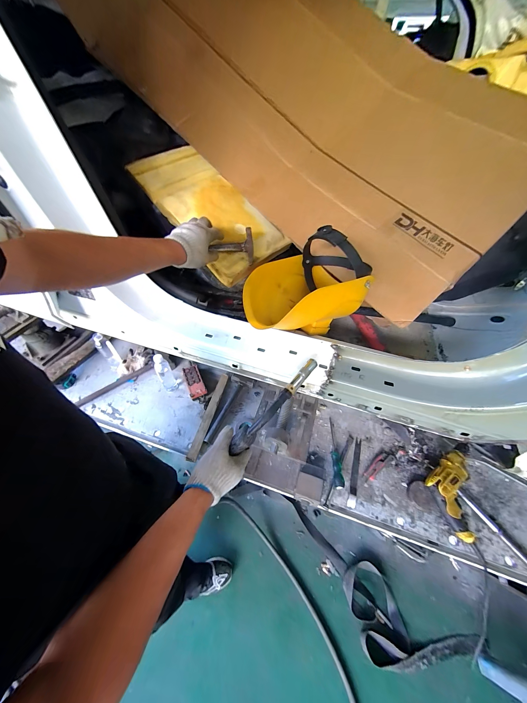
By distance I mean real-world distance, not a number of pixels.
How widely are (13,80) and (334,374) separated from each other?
79.3cm

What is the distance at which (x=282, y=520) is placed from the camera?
3.791 ft

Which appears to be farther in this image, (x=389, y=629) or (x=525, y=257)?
(x=389, y=629)

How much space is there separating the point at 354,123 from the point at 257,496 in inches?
70.04

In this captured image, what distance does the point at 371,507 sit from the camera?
0.759 meters

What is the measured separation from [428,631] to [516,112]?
184.7cm

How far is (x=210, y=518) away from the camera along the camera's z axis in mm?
1167

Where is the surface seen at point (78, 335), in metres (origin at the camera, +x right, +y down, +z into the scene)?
(-0.963, -0.084, 1.231)

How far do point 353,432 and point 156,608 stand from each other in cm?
79.4

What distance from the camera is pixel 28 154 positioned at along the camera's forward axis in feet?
1.479

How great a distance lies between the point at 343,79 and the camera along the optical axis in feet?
2.945

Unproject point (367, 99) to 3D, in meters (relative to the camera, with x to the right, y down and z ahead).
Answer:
(0.394, -0.955, 0.895)

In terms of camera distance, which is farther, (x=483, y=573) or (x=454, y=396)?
(x=483, y=573)

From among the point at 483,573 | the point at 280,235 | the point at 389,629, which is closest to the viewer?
the point at 280,235

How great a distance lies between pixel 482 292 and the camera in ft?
2.649

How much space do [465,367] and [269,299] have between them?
0.474 metres

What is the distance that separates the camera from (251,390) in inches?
40.98

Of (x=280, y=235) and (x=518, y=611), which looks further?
(x=518, y=611)

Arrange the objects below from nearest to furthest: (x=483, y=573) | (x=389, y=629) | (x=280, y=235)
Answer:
(x=280, y=235) → (x=389, y=629) → (x=483, y=573)

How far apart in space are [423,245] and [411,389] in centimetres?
42.7

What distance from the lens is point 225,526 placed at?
1143 mm

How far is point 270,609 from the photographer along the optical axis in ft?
3.140

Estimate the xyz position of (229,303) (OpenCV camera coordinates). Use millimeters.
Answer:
(-106, -148, 730)
